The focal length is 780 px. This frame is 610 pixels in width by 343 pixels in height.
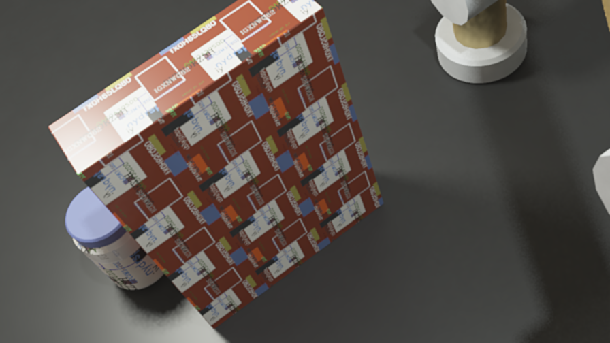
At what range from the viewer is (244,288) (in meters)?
0.713

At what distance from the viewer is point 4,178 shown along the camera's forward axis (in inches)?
35.41

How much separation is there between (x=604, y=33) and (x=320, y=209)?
1.179 feet

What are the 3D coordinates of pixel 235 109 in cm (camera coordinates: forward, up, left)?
(55.7, 4.4, 5.0)

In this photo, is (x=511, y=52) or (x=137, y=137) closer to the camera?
(x=137, y=137)

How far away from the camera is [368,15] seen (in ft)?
2.958

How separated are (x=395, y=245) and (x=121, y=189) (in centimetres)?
28.9

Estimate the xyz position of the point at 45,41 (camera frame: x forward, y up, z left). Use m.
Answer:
(1.017, 0.170, 0.338)

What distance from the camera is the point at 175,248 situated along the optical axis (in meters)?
0.619

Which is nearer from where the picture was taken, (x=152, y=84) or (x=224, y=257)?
(x=152, y=84)

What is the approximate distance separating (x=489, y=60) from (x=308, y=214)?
25.0 centimetres

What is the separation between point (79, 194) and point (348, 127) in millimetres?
264

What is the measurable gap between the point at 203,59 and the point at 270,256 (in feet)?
0.747

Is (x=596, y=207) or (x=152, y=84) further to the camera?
(x=596, y=207)

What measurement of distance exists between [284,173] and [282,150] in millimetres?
28

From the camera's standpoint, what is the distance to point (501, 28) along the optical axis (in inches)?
30.60

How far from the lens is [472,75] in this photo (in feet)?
2.616

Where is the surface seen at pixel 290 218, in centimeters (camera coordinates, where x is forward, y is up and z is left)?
(68.3, -4.1, 1.3)

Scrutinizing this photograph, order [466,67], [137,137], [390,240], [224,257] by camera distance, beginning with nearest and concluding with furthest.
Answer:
[137,137] < [224,257] < [390,240] < [466,67]

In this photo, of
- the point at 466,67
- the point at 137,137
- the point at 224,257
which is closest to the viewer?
the point at 137,137

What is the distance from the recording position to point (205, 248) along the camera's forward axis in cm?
64.0

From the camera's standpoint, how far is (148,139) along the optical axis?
20.75 inches

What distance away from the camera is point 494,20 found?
2.497ft
